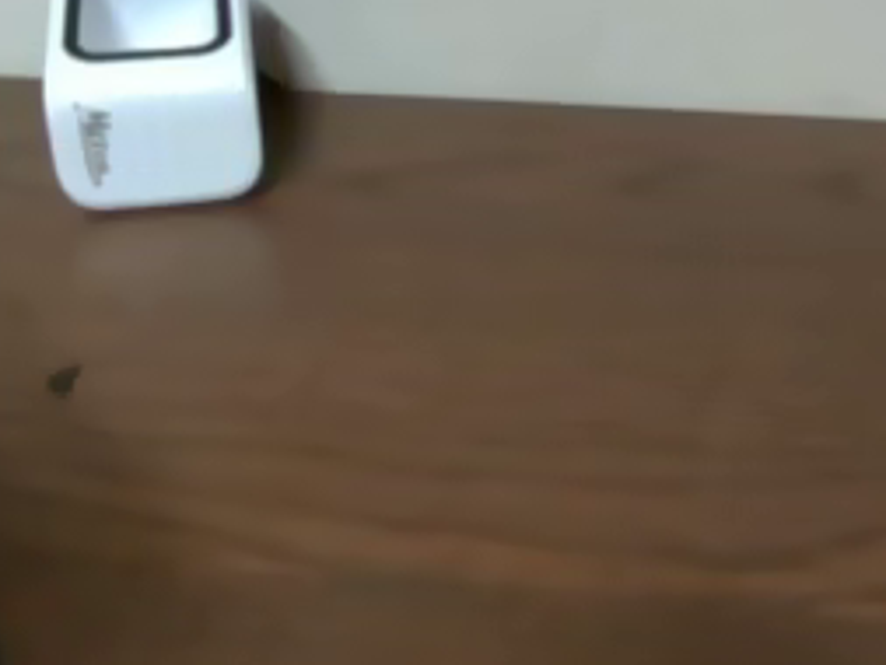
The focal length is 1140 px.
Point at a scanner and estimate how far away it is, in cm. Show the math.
Pixel: (155, 75)
Endpoints: (45, 82), (262, 70)
Apparent span = √((262 − 45)² + (82 − 70)²) = 217 px
Real span ≈ 8.7 cm
Distance = focal length × real span ÷ apparent span = 1140 × 8.7 ÷ 217 = 45.7 cm
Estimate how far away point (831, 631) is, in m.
0.307
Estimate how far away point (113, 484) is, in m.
0.349
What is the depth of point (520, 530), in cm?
33.6
